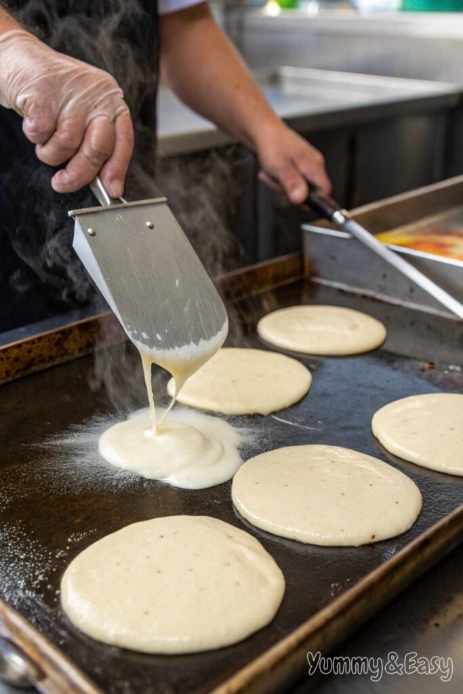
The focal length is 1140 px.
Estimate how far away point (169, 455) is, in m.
0.810
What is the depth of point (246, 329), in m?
1.021
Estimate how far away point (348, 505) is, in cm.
76.2
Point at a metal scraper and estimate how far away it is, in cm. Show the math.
Location: (149, 276)
Endpoints: (91, 184), (209, 354)
Apparent size = sqrt((209 - 91)**2 + (354 - 184)**2) = 207 px
True size ~ 14.7 cm
Distance from the camera = focal length * true size / apparent size = 1140 * 14.7 / 207 = 81.0 cm
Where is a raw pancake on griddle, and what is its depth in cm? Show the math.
Location: (173, 586)
Endpoints: (61, 593), (284, 580)
Apparent size = sqrt((284 - 61)**2 + (593 - 580)**2) = 223 px
True size ~ 13.7 cm
Distance from the camera = focal length * true size / apparent size = 1140 * 13.7 / 223 = 70.0 cm
